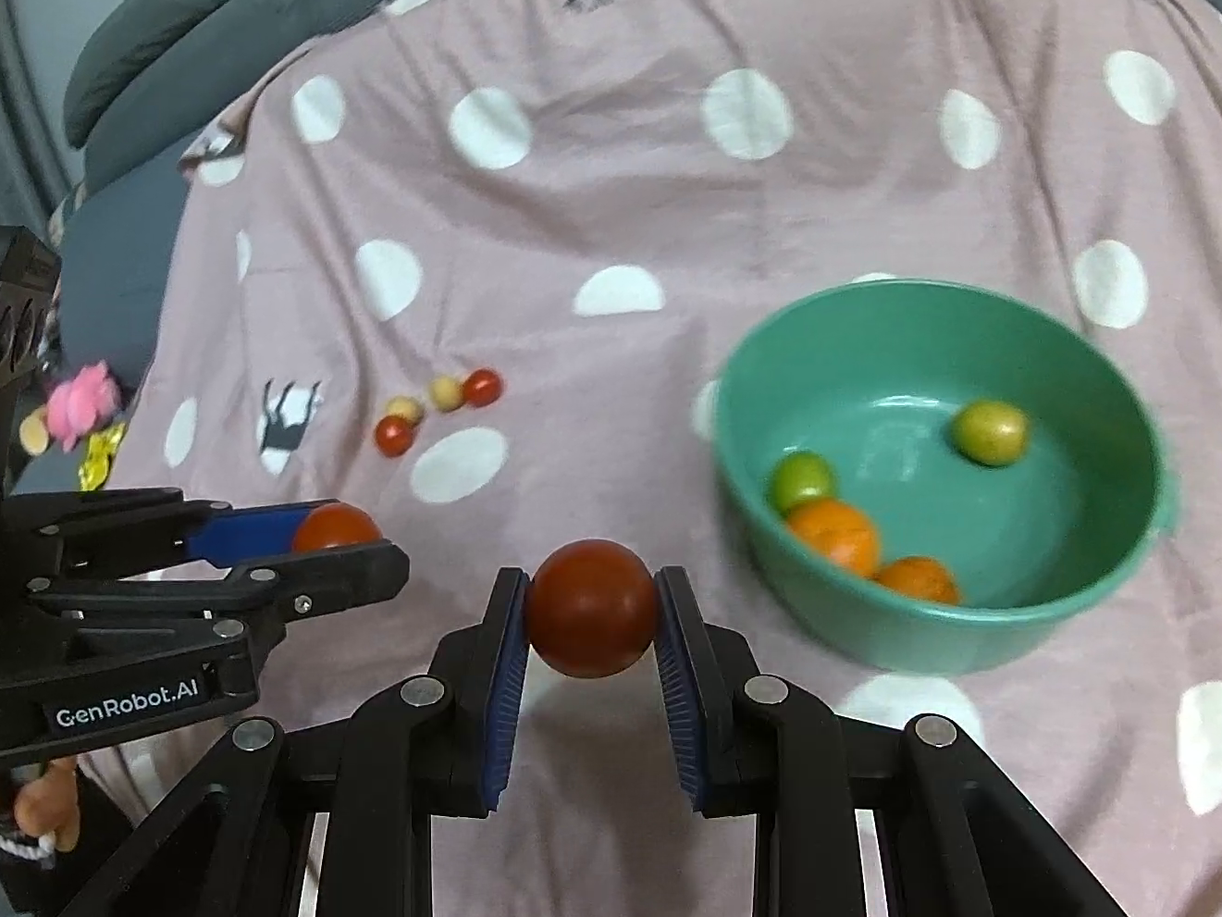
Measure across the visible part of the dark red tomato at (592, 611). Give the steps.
Physical span ≈ 2.9 cm
Opposite edges: (592, 539), (592, 677)
Span in pixels = 677 - 539 = 138 px
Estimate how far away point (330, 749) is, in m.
0.068
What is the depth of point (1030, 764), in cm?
14.5
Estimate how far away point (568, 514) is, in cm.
31.1
